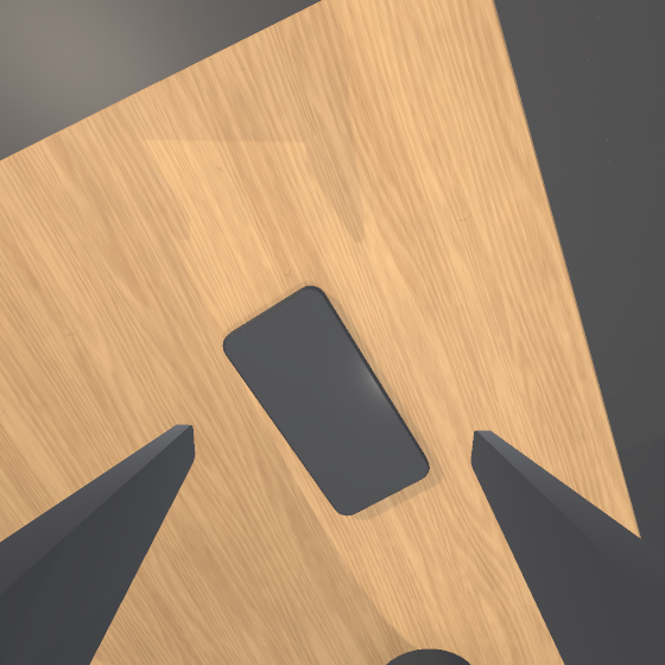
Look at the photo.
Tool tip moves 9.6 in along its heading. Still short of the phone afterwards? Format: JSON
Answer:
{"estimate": false}
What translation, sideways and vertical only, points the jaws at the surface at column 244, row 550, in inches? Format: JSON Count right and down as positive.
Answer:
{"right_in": -2.7, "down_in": 6.8}
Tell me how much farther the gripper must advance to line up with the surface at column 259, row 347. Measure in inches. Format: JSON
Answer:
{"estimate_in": 5.2}
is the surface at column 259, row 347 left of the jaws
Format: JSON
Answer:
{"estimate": true}
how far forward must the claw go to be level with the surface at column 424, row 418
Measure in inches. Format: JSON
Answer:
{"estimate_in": 5.5}
